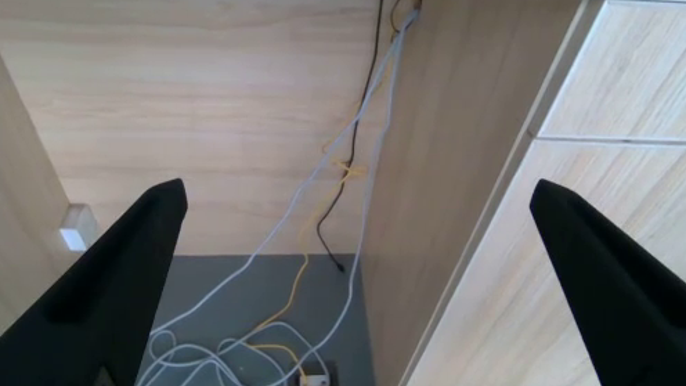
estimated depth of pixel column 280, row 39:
867 mm
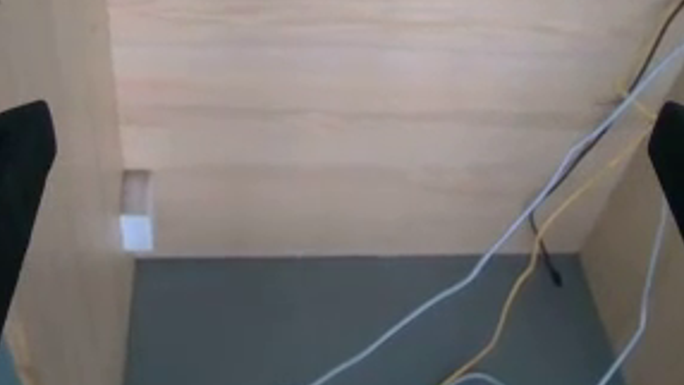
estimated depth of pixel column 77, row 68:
697 mm
